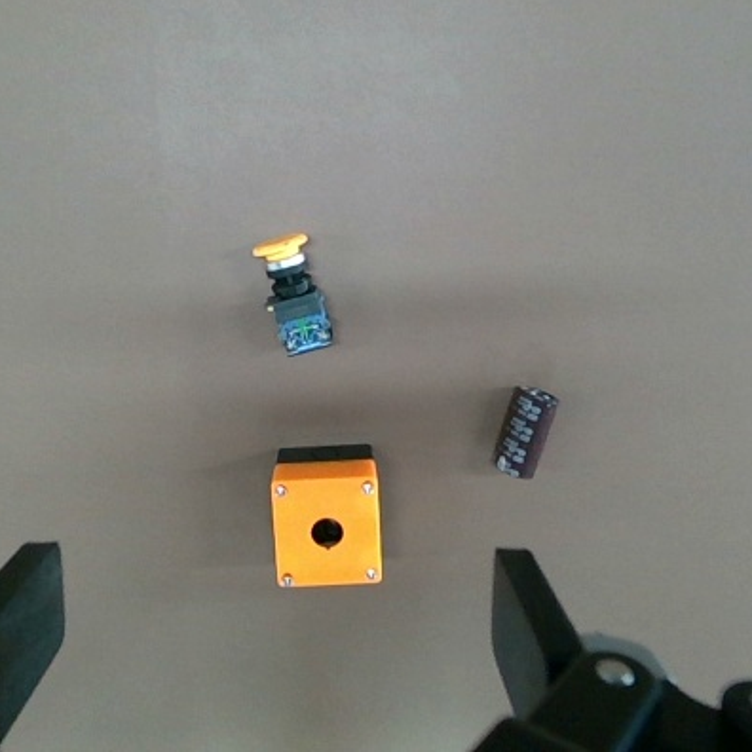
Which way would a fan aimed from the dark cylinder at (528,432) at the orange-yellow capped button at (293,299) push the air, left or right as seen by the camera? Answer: left
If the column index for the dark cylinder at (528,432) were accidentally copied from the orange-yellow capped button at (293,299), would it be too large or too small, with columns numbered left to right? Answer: too small
